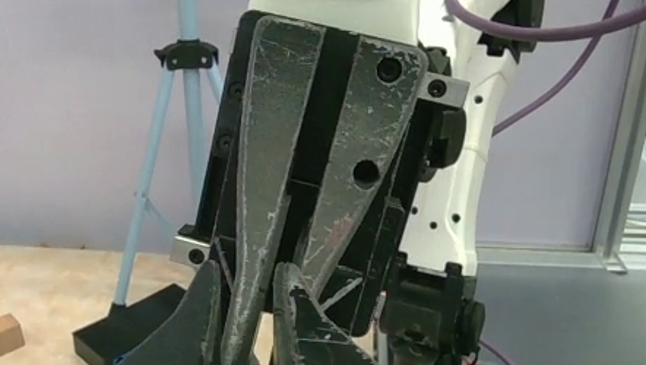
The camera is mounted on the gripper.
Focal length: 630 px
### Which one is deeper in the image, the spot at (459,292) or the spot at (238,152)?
The spot at (459,292)

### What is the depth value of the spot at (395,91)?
7.6 inches

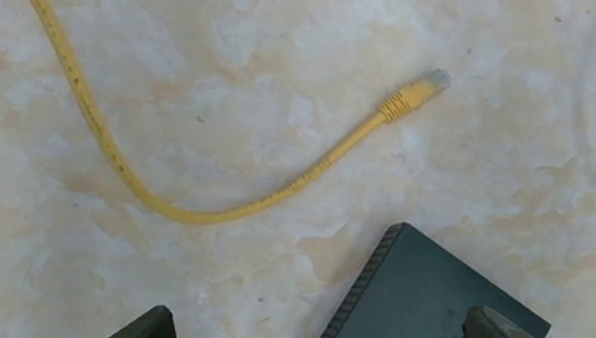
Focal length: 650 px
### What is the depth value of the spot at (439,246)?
13.3 inches

